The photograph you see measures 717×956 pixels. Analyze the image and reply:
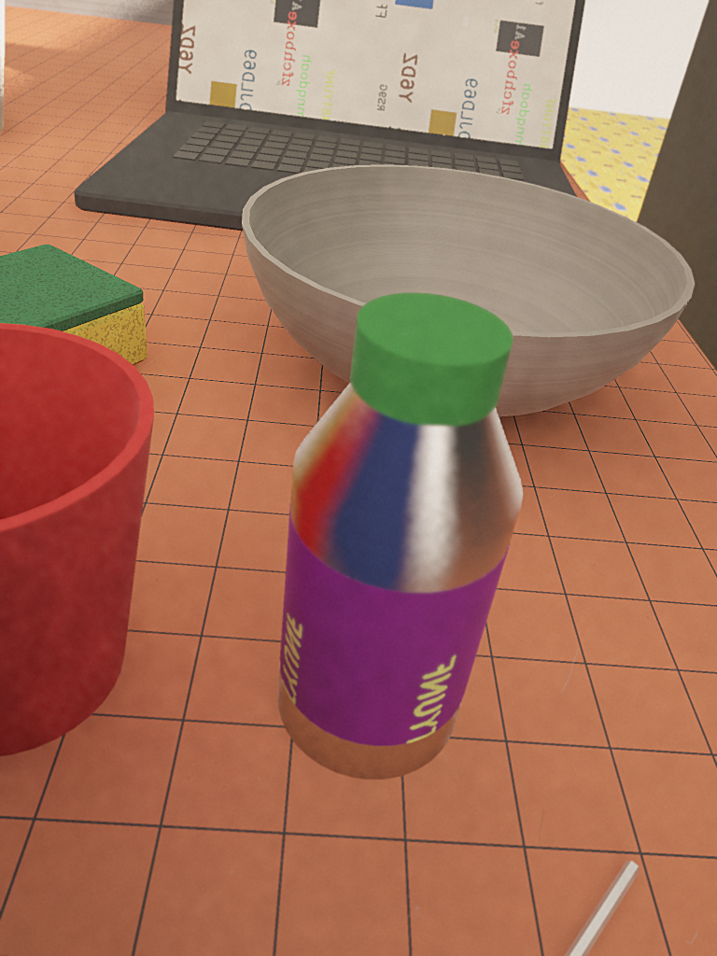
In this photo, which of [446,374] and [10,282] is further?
[10,282]

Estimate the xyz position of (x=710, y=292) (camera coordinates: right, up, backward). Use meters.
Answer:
(0.461, 0.242, -1.005)

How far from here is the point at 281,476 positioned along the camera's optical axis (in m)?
0.292

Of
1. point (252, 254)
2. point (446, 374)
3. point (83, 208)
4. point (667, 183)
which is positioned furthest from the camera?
point (667, 183)

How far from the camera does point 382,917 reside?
0.558 feet

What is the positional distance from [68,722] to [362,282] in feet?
0.911

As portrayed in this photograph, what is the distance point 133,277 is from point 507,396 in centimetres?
23.5

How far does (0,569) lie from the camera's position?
143 mm

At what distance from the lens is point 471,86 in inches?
25.78

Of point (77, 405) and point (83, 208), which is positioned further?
point (83, 208)

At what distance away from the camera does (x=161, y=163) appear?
1.778 feet

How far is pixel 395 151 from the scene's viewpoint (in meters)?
0.630

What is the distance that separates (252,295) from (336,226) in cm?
5.8

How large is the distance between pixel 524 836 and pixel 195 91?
65.3 centimetres

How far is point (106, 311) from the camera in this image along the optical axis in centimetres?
31.7

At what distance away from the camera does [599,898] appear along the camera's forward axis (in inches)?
7.02

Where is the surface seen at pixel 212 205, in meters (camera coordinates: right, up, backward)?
(-0.092, 0.172, -0.485)
